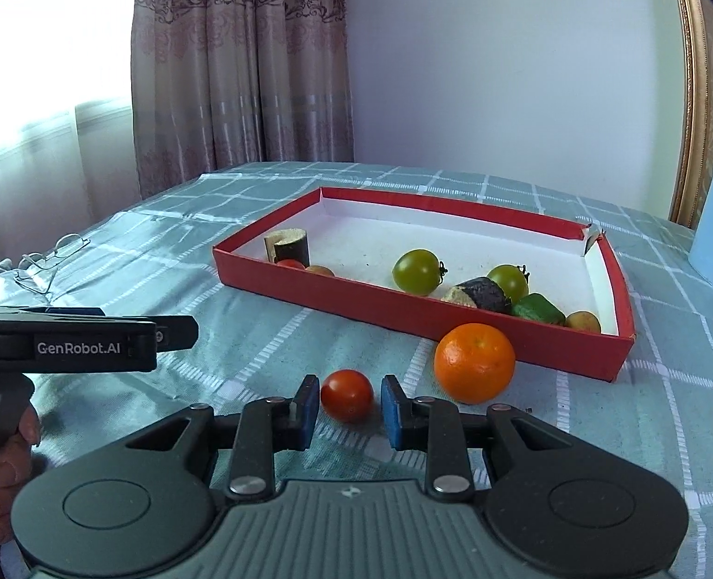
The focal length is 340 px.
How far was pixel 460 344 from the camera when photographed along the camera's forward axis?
0.558 ft

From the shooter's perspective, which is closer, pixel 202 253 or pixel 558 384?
pixel 558 384

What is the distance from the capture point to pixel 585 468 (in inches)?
2.04

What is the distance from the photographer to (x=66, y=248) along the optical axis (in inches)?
15.60

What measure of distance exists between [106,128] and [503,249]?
1.041 m

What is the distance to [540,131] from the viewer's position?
900 millimetres

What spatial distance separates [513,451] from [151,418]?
18.0 cm

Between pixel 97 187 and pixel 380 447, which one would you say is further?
pixel 97 187

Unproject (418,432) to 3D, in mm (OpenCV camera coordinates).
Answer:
(17, 39, 89)

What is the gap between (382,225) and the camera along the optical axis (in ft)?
1.235

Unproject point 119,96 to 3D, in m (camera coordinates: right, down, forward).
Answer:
(-0.669, -0.557, 0.700)

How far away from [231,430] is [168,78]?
109.2 centimetres

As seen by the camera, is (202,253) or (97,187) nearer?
(202,253)

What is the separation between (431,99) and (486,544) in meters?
1.290

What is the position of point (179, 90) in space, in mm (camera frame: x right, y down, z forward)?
(-526, -604, 814)

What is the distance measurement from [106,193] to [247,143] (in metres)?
0.465

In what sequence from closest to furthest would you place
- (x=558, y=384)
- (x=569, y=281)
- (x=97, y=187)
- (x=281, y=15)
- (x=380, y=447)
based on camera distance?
(x=380, y=447) → (x=558, y=384) → (x=569, y=281) → (x=97, y=187) → (x=281, y=15)

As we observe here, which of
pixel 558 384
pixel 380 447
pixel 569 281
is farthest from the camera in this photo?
pixel 569 281

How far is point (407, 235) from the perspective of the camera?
1.153 ft

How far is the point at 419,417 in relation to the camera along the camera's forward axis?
94 mm

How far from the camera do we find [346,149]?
137.3 centimetres

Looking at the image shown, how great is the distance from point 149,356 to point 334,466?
3.69 inches

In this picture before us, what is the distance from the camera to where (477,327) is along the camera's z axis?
0.579 feet
